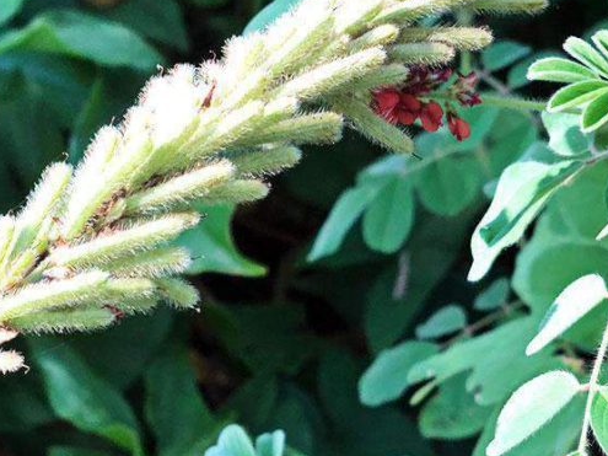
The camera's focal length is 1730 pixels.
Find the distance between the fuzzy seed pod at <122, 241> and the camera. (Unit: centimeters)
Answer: 19.9 cm.
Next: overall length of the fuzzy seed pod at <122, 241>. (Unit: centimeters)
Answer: 1.8 cm.
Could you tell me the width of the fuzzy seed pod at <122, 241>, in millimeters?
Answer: 4 mm.
